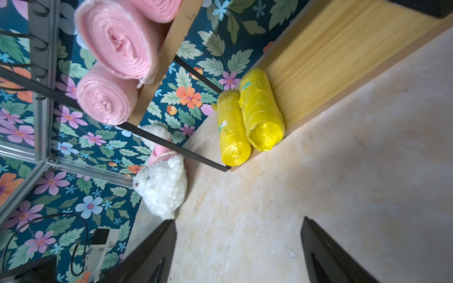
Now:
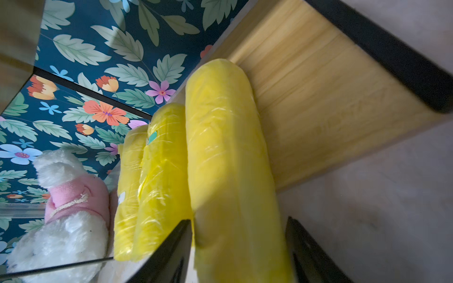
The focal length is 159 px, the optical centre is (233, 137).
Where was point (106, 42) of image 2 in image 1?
[203, 42]
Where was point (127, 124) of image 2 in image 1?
[200, 107]
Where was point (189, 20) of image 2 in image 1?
[260, 23]
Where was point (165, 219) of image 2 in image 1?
[268, 111]
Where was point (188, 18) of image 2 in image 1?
[259, 22]
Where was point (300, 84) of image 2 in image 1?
[355, 34]
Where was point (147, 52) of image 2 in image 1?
[227, 49]
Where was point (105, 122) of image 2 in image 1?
[186, 104]
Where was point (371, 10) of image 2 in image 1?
out of view
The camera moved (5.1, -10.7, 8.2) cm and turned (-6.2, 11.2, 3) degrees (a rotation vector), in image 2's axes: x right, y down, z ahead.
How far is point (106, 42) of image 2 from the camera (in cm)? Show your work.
Same point in image 1: (203, 42)
Lens distortion: small, but non-square pixels can throw off triangulation
Depth ~ 26.2 cm
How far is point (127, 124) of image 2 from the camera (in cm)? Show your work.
Same point in image 1: (200, 107)
Lens distortion: small
Without the rotation = (200, 107) rotated by (6.2, -11.2, -3) degrees = (162, 89)
Parallax in x = 162 - 127 = 35 px
Pixels from centre = 162 - 233 = -71 px
Depth = (focal length * move right - pixels from centre * move ahead) / parallax = (159 * 5.1 - (-71) * 8.2) / 35 = (810.9 - (-582.2)) / 35 = 1393.1 / 35 = 39.8 cm
